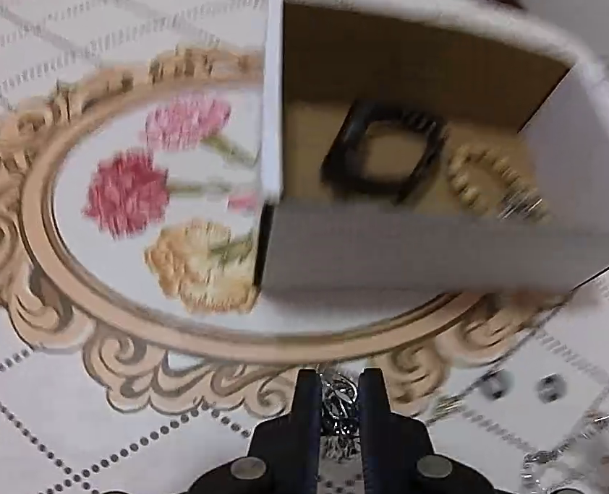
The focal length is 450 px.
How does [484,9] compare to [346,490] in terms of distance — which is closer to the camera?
[346,490]

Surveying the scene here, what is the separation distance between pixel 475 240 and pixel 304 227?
0.063 m

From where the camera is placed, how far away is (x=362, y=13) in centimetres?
18.9

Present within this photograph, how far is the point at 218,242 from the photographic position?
7.70 inches

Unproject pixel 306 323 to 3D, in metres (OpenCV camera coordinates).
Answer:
(0.001, 0.032, 0.185)

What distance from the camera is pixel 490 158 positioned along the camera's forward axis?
240 mm

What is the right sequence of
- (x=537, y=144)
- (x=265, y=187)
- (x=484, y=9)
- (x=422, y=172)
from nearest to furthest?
(x=265, y=187), (x=422, y=172), (x=537, y=144), (x=484, y=9)

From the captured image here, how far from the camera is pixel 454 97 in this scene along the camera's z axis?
0.778 feet

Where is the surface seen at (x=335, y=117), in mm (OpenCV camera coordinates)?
(16, -72, 238)

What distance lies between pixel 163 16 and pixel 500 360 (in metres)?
0.293

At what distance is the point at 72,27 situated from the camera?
248 millimetres

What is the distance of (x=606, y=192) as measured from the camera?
7.38 inches

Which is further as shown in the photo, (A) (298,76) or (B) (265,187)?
(A) (298,76)

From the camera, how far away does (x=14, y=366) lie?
15.4 cm

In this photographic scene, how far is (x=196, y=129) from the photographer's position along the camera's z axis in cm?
22.2

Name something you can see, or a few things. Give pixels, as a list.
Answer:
- bunched silver chain (341, 411)

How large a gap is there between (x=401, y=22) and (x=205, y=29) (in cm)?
13.6

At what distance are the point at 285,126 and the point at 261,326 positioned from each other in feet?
0.353
